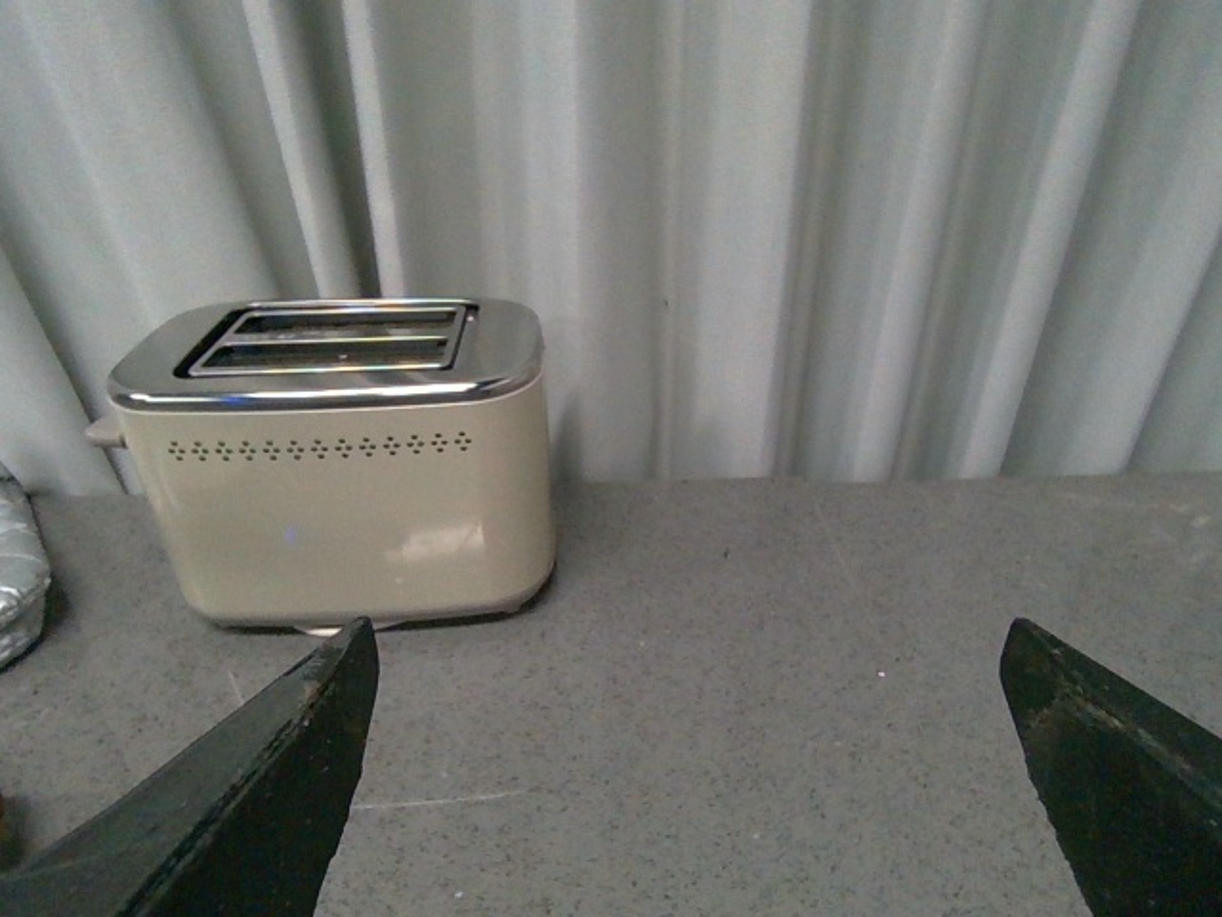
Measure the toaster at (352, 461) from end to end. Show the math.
Physical size ≈ 23.9 cm
Edges: (138, 474), (548, 451)
Apparent size = √((548 − 138)² + (474 − 451)²) = 411 px
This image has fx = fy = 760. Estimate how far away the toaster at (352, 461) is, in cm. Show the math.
Depth = focal length × physical size / apparent size = 760 × 23.9 / 411 = 44.2 cm
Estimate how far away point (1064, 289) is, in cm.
61.5
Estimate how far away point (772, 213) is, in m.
0.563
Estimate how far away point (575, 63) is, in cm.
51.2
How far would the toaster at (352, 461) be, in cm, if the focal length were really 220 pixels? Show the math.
Depth = focal length × physical size / apparent size = 220 × 23.9 / 411 = 12.8 cm
